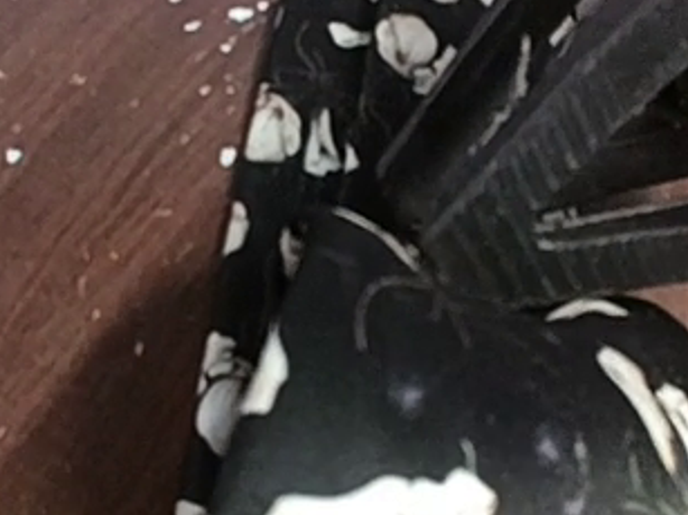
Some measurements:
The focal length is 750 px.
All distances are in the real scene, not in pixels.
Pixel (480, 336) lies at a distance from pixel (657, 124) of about 8.0 cm.
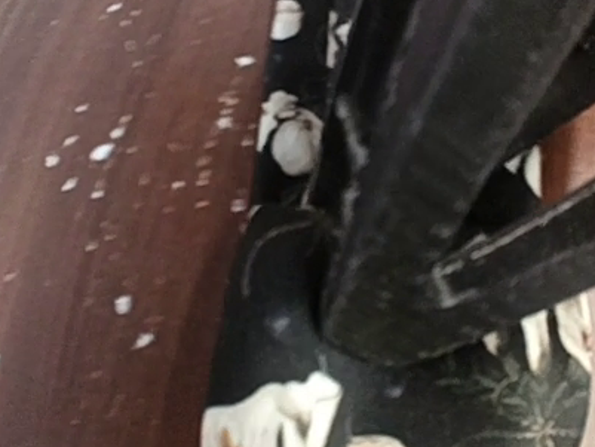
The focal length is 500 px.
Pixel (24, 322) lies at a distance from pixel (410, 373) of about 9.8 cm.
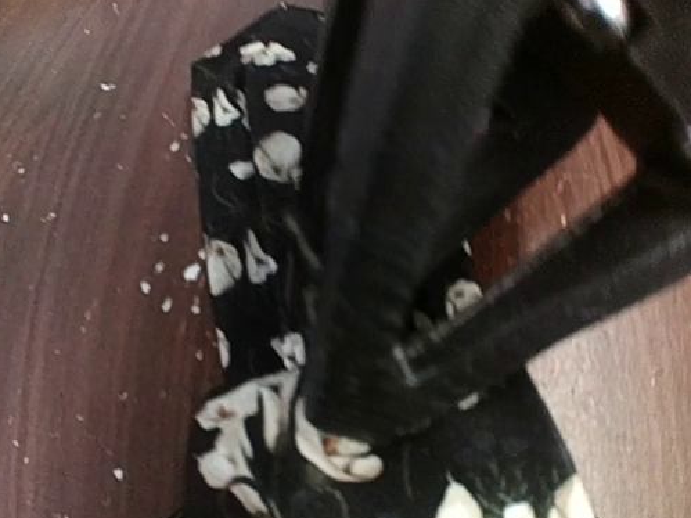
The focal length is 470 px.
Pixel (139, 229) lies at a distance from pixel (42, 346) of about 5.0 cm.
